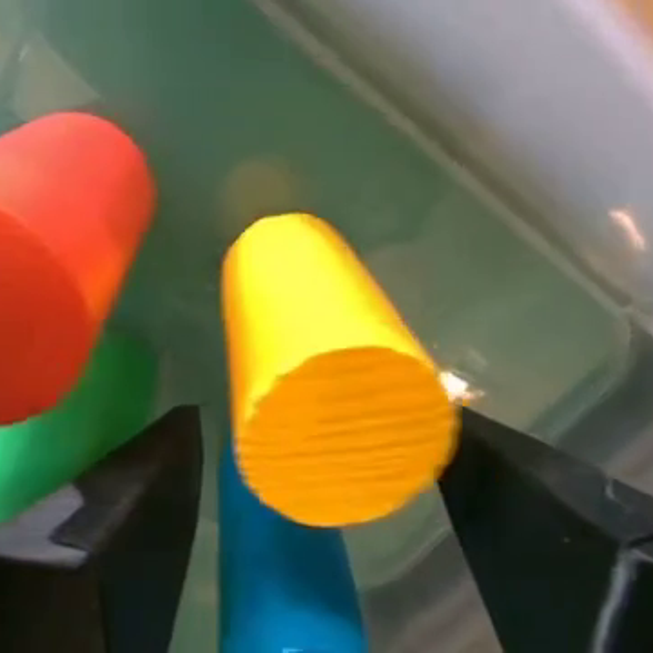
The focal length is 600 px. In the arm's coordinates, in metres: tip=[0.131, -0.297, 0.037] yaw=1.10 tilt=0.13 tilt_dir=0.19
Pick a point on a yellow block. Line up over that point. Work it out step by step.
Yellow block: at (341, 409)
Spot straight below the gripper: (304, 336)
Error right in the picture ~ -0.005 m (measured parallel to the ground, though from here the point appears right of the landing spot)
Error up in the picture ~ 0.025 m (measured parallel to the ground, though from here the point appears below the landing spot)
Picture right, in the arm's axes = (cos(yaw), sin(yaw)) = (cos(1.10), sin(1.10)) = (0.454, 0.891)
Picture up, in the arm's axes = (-sin(yaw), cos(yaw)) = (-0.891, 0.454)
Move = error right * picture right + error up * picture up = -0.005 * (0.454, 0.891) + 0.025 * (-0.891, 0.454) = (-0.025, 0.007) m
New position = tip + move = (0.131, -0.297) + (-0.025, 0.007) = (0.106, -0.290) m
Length of the move = sqrt((-0.025)**2 + 0.007**2) = 0.026 m
Lined up to begin with (within 0.02 m)? 0.026 >= 0.02, so no
